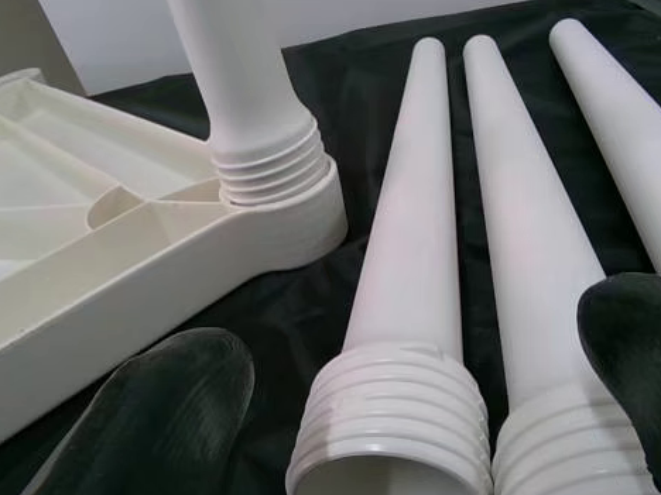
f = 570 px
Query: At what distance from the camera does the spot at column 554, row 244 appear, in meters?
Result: 0.157
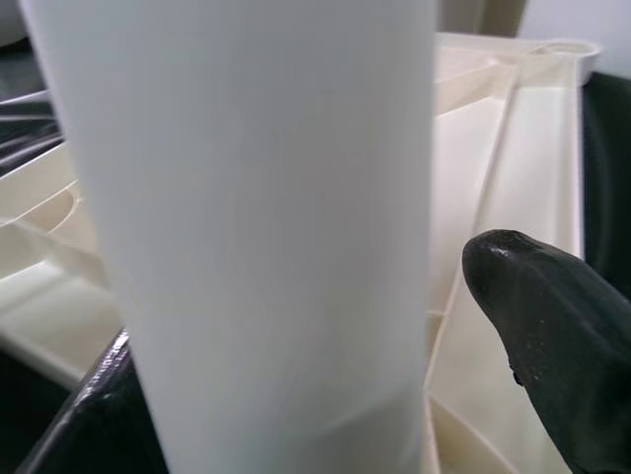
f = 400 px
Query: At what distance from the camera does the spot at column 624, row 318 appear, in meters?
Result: 0.056
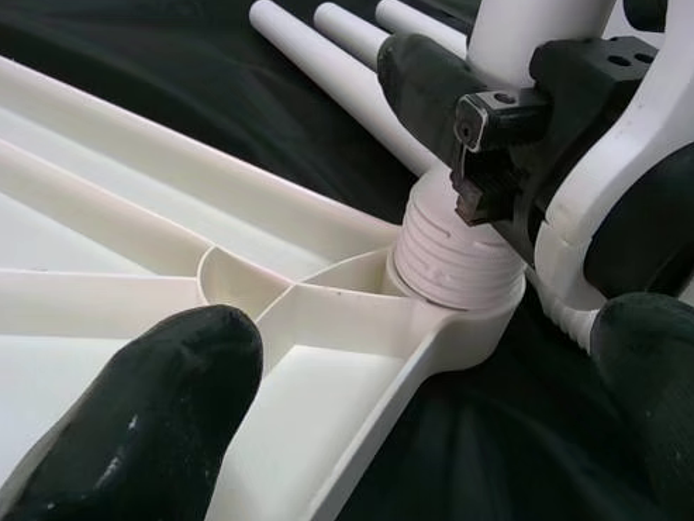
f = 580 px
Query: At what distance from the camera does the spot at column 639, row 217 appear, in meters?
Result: 0.116
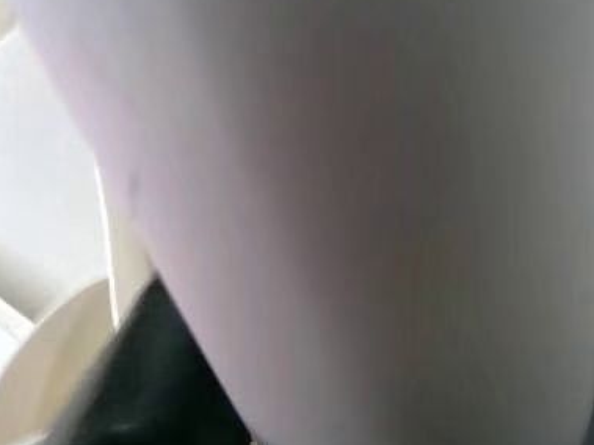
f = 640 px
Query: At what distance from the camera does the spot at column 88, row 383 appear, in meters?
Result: 0.067
